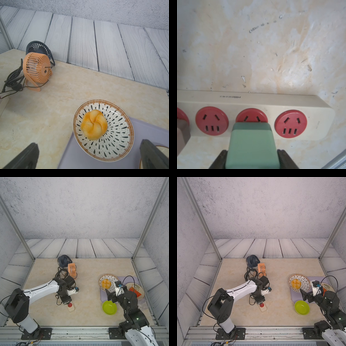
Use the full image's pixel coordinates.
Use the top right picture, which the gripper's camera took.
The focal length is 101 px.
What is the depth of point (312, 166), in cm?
19.3
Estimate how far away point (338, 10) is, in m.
0.098
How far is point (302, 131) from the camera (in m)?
0.116
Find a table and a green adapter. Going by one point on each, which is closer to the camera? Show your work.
Table: pixel (259, 46), depth ≈ 11.1 cm
Green adapter: pixel (252, 145), depth ≈ 8.5 cm
Depths: 8.5 < 11.1
Closer to the camera: green adapter
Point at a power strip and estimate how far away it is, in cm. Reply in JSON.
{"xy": [259, 100], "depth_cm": 11.4}
